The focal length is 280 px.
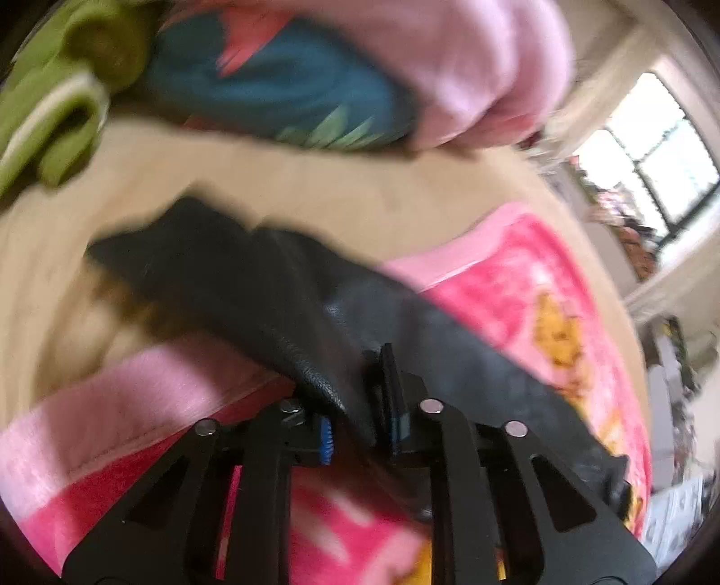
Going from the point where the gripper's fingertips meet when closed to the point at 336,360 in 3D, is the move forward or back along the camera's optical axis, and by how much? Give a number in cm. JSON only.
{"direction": "back", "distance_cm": 2.8}

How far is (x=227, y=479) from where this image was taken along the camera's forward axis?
0.193 feet

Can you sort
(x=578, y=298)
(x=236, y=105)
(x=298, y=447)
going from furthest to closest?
(x=578, y=298) > (x=236, y=105) > (x=298, y=447)

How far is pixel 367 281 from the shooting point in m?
0.172

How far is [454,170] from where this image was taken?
0.446 metres

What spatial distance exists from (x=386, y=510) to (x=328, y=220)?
216mm

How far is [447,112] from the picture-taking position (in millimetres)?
269

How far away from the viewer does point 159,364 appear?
0.341 feet

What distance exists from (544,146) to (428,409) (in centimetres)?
253.4

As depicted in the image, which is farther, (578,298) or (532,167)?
(532,167)

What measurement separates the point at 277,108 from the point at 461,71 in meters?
0.196

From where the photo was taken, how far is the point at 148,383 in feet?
0.314

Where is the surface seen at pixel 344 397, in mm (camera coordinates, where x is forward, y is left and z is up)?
(87, 5, -37)

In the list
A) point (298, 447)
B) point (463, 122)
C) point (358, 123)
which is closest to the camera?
point (298, 447)

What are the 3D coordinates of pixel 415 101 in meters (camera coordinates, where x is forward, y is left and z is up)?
(0.259, -0.063, 0.210)

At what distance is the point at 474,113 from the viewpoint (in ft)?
0.940

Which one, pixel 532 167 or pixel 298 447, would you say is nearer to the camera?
pixel 298 447

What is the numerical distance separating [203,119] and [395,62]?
0.643ft

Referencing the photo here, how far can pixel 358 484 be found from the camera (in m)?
0.112

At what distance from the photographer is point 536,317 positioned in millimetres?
298

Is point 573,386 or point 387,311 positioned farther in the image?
point 573,386

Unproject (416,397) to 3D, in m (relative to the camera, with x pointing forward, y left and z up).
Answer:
(0.086, -0.019, -0.037)

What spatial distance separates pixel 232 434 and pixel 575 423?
31.4 centimetres

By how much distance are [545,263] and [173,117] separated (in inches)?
22.61

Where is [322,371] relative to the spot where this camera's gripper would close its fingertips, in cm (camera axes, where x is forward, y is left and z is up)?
(-4.1, 1.2, 0.6)

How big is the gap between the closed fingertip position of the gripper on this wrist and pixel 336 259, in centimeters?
6.6

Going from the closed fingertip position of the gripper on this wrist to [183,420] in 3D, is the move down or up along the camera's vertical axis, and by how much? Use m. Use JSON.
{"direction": "down", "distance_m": 0.026}
